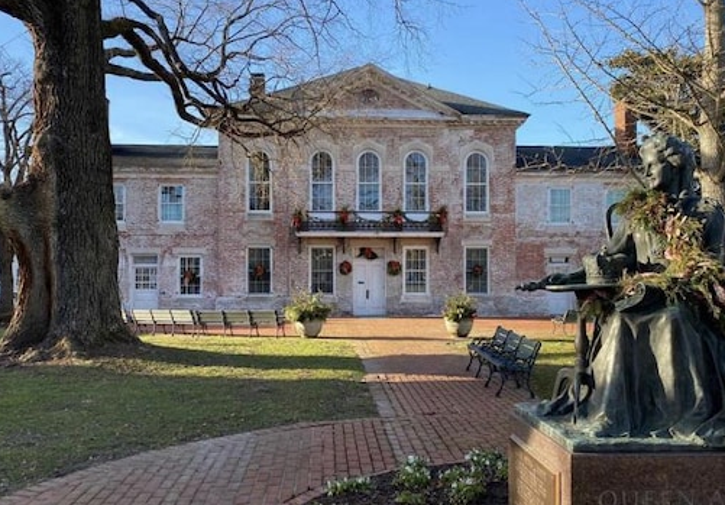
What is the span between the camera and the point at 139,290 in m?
30.5

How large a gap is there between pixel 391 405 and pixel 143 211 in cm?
2410

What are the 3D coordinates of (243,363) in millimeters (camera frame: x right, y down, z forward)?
(-2362, 2218, 13361)

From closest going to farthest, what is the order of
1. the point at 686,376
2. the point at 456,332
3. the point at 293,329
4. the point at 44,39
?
1. the point at 686,376
2. the point at 44,39
3. the point at 456,332
4. the point at 293,329

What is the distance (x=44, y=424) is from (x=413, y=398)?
481cm

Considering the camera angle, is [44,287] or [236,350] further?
[236,350]

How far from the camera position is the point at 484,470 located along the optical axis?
17.3 ft

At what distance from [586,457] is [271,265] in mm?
27351

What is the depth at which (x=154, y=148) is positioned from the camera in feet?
108

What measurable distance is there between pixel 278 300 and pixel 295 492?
2488cm

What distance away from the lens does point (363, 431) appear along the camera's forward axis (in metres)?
7.50

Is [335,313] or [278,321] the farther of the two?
[335,313]

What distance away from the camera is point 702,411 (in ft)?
11.3

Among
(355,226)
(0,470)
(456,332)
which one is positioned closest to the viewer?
(0,470)

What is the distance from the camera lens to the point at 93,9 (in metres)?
13.4

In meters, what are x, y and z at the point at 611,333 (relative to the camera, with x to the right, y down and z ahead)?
(1.36, 0.44, 3.66)

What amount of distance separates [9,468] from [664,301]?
558 cm

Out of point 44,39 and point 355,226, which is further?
point 355,226

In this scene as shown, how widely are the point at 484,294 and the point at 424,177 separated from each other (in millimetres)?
6000

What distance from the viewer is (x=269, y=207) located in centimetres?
3031

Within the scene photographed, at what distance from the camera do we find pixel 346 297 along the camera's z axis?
98.2ft

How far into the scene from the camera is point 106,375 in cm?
1142

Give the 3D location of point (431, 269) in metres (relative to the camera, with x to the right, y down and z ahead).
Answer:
(3.14, 0.78, 30.28)
